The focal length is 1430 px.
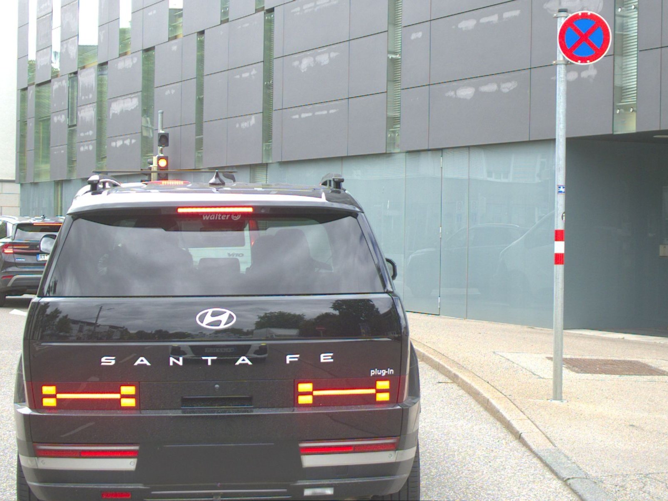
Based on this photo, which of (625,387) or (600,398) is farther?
(625,387)

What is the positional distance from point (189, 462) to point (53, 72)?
42104mm

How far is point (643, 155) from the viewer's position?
21.3 meters

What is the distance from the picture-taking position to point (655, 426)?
10404 mm

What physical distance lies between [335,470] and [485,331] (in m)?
13.5

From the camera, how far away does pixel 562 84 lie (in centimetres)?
2075

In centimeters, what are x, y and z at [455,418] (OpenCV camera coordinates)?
(94, 129, 1113)

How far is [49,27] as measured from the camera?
46849 mm

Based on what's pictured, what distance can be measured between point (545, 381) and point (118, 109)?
1162 inches

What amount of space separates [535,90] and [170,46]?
16734 millimetres

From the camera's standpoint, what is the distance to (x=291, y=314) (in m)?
5.98

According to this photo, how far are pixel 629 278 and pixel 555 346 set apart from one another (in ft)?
14.7

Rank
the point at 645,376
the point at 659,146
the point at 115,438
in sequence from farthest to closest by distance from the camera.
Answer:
1. the point at 659,146
2. the point at 645,376
3. the point at 115,438

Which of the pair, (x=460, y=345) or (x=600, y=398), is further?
(x=460, y=345)

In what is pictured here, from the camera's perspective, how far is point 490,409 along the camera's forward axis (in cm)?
1150

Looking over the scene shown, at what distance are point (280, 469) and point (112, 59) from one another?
35689 millimetres

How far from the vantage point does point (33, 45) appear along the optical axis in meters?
55.6

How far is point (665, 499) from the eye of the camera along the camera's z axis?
7.74m

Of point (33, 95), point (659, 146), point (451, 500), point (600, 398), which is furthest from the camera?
point (33, 95)

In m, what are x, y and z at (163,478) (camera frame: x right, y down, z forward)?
(-0.70, 0.92, 5.84)

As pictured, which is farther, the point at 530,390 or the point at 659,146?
the point at 659,146

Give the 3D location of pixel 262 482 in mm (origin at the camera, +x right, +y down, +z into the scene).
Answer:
(-297, 960, 5976)

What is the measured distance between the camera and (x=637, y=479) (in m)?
8.44
